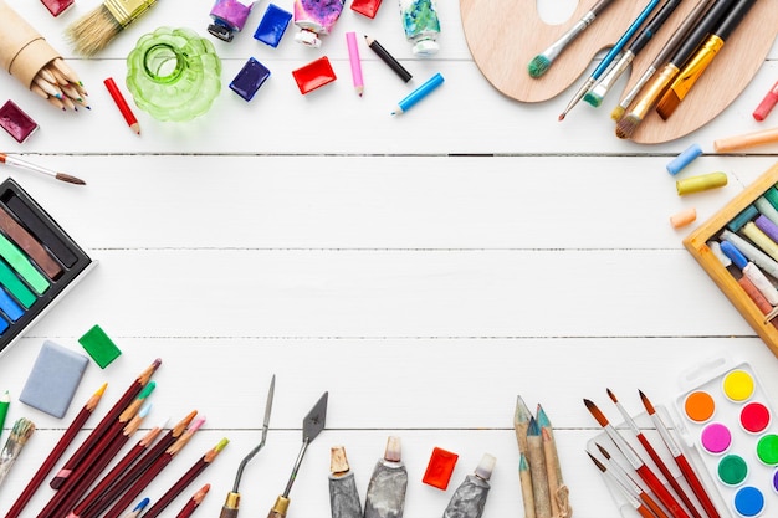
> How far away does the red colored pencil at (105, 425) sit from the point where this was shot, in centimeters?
97.4 centimetres
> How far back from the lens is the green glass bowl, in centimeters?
95.1 centimetres
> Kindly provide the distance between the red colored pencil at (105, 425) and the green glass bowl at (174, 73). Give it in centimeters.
26.0 centimetres
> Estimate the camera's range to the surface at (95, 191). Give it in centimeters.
98.5 centimetres
